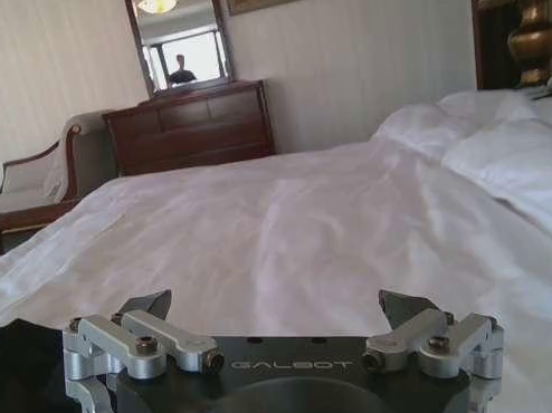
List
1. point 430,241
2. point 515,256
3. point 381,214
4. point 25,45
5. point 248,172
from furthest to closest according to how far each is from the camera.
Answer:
point 25,45, point 248,172, point 381,214, point 430,241, point 515,256

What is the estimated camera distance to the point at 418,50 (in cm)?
325.5

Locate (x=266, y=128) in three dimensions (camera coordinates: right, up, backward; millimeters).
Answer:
(-69, 535, -3002)

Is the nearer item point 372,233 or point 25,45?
point 372,233

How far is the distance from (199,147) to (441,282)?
266.8 centimetres

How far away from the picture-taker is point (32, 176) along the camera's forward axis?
3491 mm

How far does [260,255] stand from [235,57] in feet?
9.481

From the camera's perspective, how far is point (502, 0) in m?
2.000

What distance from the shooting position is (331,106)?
3.407m

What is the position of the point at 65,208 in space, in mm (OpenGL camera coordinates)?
(-823, -6, -1667)

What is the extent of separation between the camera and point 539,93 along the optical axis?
1.882m

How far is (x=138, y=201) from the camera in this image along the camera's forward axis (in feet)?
3.972

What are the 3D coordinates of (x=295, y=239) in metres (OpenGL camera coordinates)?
(0.032, -0.055, -0.738)

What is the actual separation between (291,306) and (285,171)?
29.87 inches

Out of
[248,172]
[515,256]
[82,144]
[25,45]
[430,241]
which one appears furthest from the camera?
[25,45]

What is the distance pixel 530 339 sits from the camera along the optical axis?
0.412 meters

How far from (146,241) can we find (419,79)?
9.695 ft

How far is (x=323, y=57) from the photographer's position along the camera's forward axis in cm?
330.0

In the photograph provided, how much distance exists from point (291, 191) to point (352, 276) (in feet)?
1.437

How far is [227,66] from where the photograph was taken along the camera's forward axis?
3299 millimetres

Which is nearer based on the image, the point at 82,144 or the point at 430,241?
the point at 430,241

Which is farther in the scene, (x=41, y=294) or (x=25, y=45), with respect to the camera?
(x=25, y=45)

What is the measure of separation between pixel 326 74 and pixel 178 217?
8.595ft
